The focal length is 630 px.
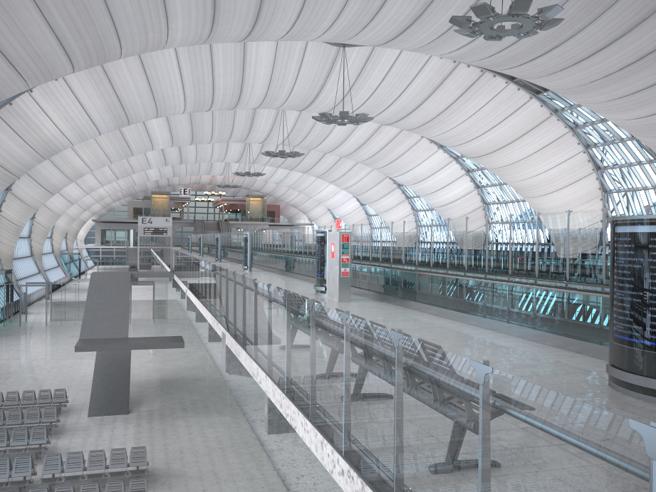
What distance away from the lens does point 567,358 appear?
28.4 feet

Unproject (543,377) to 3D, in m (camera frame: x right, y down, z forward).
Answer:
(2.54, 1.55, 7.41)

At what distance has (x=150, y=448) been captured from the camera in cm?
1984

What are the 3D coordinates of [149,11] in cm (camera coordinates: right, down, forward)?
(-713, -935, 2524)

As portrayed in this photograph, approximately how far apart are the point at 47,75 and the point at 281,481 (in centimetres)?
1997

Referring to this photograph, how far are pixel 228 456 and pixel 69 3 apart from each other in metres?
16.9

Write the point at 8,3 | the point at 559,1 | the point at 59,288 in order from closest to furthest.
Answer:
the point at 8,3 → the point at 559,1 → the point at 59,288

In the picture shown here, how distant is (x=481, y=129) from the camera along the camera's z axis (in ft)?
162

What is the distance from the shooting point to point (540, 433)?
2.34 m

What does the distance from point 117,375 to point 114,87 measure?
2129cm

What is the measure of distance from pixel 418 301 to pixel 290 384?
8.66 metres

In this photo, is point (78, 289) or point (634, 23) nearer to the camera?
point (634, 23)

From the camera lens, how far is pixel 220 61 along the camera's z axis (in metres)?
40.7

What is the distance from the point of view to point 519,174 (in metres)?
53.1

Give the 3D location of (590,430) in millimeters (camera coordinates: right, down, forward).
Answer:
(869, 609, 2079)

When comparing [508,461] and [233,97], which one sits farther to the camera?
[233,97]

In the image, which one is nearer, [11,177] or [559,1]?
[559,1]

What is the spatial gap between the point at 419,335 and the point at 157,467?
1099cm

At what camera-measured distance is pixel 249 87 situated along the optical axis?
44052mm

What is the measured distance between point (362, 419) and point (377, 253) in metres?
17.3

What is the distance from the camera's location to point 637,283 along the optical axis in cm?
643

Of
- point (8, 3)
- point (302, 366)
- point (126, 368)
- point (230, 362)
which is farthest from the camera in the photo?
point (126, 368)

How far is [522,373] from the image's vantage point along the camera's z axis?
7644 mm
